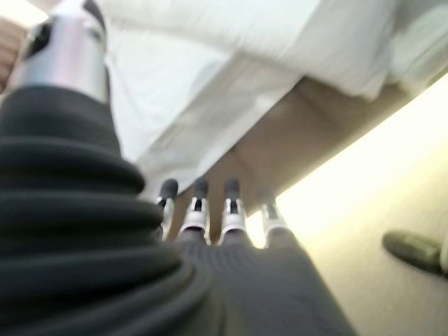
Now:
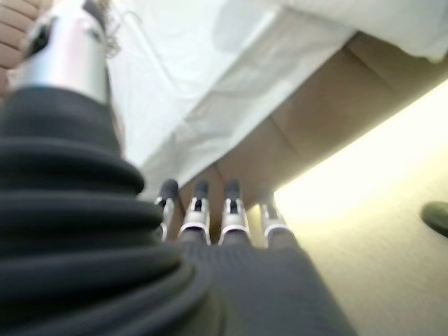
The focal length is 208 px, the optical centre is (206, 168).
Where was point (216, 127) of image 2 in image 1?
[182, 158]
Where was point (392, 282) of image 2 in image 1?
[360, 314]
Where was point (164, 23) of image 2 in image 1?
[134, 61]
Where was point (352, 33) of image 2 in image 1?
[299, 77]
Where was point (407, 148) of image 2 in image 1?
[361, 178]
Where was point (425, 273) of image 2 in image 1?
[390, 304]
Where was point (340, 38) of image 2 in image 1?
[290, 80]
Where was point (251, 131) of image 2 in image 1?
[217, 162]
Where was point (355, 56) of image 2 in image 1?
[305, 96]
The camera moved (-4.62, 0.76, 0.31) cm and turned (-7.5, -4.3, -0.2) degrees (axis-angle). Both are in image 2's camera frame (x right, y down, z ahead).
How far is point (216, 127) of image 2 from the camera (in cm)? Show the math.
In image 1: (182, 158)
Lens distortion: small
With the camera's turn undone = (182, 158) rotated by (7.5, 4.3, 0.2) degrees = (198, 130)
Shift in x = 198 - 216 = -18 px
Pixels from centre = 198 - 206 = -8 px
Depth = (focal length * move right - pixels from centre * move ahead) / shift = (208 * (-4.62) - (-8) * 0.31) / (-18) = (-960.96 - (-2.48)) / (-18) = -958.48 / (-18) = 53.2 cm
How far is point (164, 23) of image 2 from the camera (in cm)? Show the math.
In image 1: (134, 61)
Lens distortion: small
With the camera's turn undone = (134, 61) rotated by (7.5, 4.3, 0.2) degrees = (147, 27)
Shift in x = 147 - 164 = -17 px
Pixels from centre = 147 - 206 = -59 px
Depth = (focal length * move right - pixels from centre * move ahead) / shift = (208 * (-4.62) - (-59) * 0.31) / (-17) = (-960.96 - (-18.29)) / (-17) = -942.67 / (-17) = 55.5 cm
